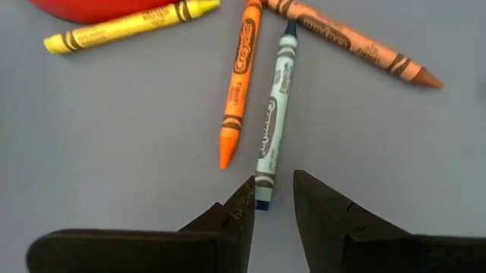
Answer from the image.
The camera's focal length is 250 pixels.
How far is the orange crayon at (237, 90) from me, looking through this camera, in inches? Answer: 4.6
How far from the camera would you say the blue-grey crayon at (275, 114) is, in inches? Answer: 4.5
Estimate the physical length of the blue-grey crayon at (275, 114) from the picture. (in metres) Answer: 0.091
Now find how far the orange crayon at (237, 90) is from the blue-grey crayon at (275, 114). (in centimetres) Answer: 2.1
